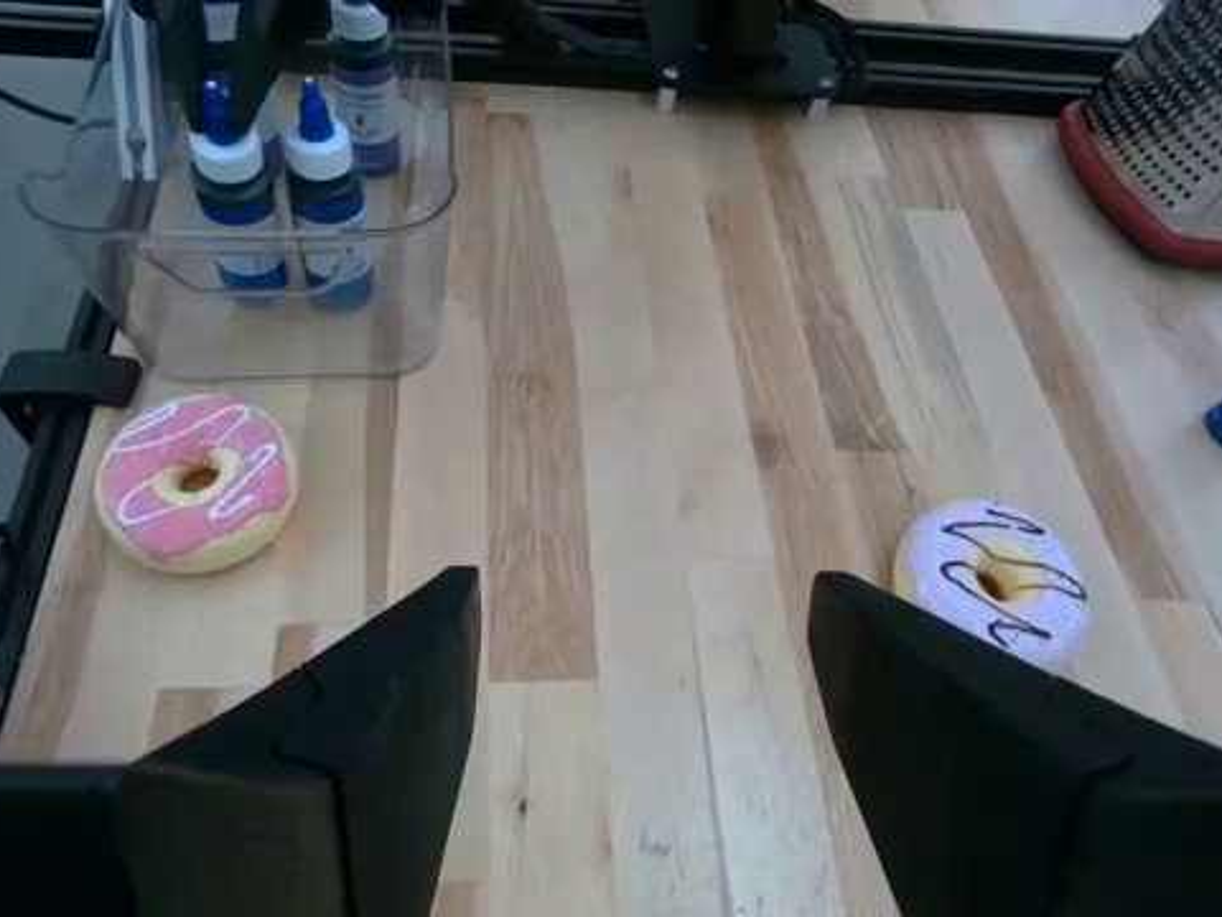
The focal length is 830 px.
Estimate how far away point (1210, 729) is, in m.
0.365
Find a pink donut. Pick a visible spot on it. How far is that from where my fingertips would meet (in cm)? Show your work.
Where the fingertips would meet: pixel (651, 605), depth ≈ 10.9 cm
Pink donut: pixel (199, 469), depth ≈ 36.5 cm
Forward = object depth - fingertip depth = 36.5 - 10.9 = 25.6 cm
Right of the fingertips ≈ -17.6 cm
Down from the fingertips ≈ -1.6 cm
Distance = √(forward² + right² + down²) = √(25.6² + (-17.6)² + (-1.6)²) = 31.1 cm
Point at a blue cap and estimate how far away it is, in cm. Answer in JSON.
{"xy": [311, 103], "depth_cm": 34.5}
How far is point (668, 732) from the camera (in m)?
0.340
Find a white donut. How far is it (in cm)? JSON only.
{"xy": [986, 571], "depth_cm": 36.5}
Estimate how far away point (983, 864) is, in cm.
6.9
